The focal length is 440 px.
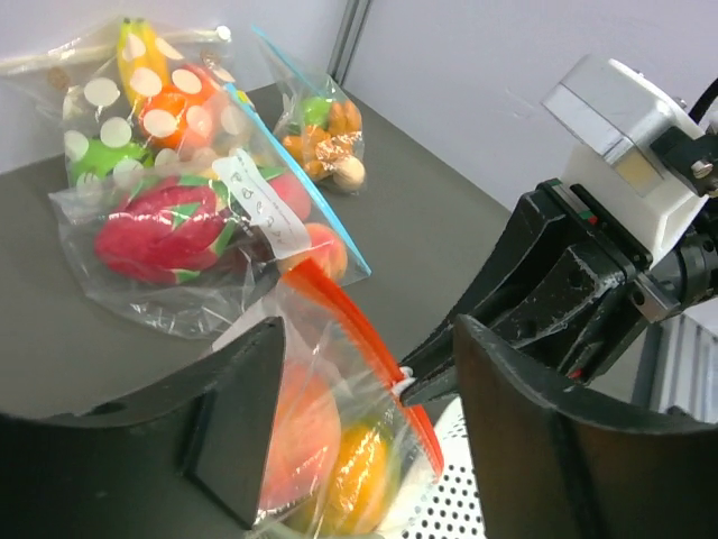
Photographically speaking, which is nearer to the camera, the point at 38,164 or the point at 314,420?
the point at 314,420

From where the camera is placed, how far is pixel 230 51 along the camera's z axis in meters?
0.564

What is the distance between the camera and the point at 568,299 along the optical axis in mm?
179

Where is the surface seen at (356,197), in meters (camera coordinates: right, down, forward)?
(-0.012, -0.103, 0.619)

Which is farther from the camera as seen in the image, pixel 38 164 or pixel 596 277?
pixel 38 164

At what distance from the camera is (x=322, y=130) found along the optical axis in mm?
569

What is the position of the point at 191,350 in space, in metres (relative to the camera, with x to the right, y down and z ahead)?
(-0.162, 0.075, 0.408)

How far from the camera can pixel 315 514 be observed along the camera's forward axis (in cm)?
23.8

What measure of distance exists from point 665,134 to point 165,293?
380 mm

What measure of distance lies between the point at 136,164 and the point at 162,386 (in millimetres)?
393

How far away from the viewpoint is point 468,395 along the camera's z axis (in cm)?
13.0

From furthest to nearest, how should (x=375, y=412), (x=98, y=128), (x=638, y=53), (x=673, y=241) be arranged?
(x=638, y=53)
(x=98, y=128)
(x=375, y=412)
(x=673, y=241)

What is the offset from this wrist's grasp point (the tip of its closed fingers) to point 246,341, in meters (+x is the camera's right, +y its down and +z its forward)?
(-0.033, 0.000, -0.031)

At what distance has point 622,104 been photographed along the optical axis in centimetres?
14.2

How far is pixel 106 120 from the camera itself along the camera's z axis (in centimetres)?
41.2

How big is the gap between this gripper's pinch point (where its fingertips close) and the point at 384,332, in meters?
0.349

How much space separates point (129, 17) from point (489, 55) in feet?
1.641

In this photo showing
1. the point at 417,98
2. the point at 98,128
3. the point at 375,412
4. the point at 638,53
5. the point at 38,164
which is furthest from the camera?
the point at 417,98

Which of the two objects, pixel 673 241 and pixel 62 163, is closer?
pixel 673 241

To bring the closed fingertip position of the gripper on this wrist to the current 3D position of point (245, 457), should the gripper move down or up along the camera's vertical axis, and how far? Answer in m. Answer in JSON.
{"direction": "down", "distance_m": 0.027}

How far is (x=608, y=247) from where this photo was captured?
0.174 m

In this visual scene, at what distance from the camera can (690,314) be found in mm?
719

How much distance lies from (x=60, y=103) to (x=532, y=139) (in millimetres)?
640

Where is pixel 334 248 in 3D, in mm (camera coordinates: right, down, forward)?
(-31, -22, 455)

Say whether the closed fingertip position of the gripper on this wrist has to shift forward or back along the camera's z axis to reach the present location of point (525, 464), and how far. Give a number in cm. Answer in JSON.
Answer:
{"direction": "back", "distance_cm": 6.8}

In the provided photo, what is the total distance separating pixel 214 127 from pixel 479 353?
433mm

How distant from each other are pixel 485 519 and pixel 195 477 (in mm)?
75
